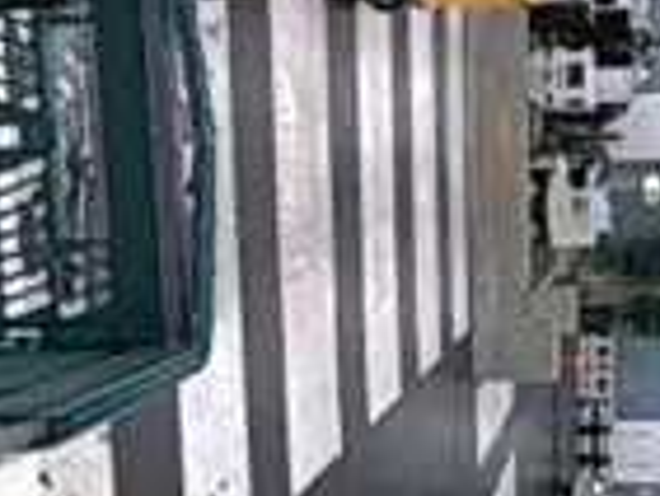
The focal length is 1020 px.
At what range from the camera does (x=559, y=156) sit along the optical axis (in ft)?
29.279

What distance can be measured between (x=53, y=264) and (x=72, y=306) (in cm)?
2.0

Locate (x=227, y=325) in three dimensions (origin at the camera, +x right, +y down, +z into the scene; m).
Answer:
(-0.264, 0.208, 2.734)

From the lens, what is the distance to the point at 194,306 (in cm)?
43.6

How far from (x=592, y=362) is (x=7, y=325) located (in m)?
13.832

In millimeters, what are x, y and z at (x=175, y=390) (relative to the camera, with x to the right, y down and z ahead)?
(-357, 341, 2449)

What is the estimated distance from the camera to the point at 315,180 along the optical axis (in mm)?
3458

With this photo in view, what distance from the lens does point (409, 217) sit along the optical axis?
4.802 m

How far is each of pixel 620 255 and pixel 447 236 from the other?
28.489 feet

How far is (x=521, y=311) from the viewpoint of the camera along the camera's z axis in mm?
7319

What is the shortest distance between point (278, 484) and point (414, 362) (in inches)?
72.92

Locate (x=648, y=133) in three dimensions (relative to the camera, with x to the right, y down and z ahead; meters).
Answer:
(4.474, -1.615, 13.943)

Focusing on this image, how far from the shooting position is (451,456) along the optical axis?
225.53 inches

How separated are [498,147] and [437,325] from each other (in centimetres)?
199.6

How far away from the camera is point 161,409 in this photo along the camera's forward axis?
2.382 metres

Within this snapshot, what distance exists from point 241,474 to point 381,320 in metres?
1.571

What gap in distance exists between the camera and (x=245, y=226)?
9.483 feet

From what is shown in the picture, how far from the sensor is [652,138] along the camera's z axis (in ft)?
45.635
